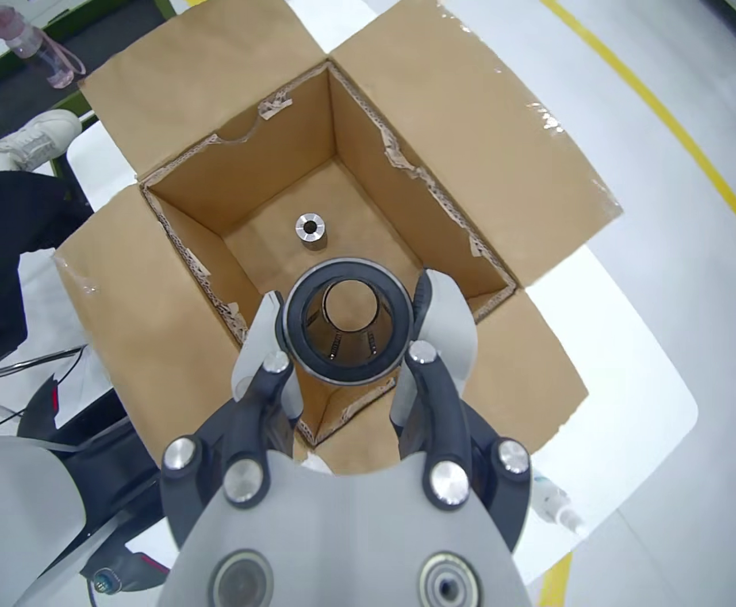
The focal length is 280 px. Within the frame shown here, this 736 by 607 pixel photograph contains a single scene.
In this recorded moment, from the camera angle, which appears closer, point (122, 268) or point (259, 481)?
point (259, 481)

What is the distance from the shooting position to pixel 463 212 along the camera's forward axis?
0.25m

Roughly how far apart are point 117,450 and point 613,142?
2107 millimetres

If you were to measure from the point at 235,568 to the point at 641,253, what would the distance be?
1.60 m

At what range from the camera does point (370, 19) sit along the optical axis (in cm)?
45.6

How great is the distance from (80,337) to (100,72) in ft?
2.06

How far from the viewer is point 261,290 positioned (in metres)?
0.40

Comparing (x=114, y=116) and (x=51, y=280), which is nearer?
(x=114, y=116)

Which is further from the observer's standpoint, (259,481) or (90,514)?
(90,514)

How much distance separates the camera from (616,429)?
369 mm

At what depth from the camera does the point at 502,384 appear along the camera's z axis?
23.4cm

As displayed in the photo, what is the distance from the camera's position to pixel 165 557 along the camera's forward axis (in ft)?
1.78

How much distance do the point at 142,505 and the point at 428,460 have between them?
0.91 metres

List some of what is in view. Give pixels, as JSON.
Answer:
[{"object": "metal sleeve", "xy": [348, 344]}]

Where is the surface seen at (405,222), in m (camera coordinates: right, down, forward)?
(0.063, -0.091, 0.363)

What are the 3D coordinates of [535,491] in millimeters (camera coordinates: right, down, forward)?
(202, 226, 288)

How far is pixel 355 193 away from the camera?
0.41 metres

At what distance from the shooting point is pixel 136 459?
2.067 ft
